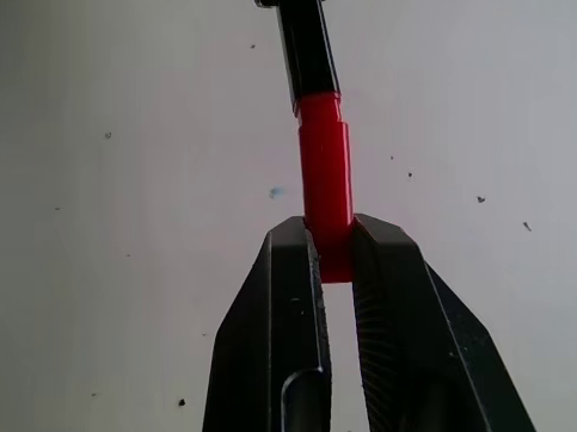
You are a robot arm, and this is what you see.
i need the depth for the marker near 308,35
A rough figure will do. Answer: 0.10m
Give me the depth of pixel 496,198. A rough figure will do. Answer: 0.17m
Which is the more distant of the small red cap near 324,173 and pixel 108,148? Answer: pixel 108,148
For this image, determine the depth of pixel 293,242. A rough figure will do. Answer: 0.08m
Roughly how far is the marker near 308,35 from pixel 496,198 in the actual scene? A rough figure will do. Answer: 0.11m
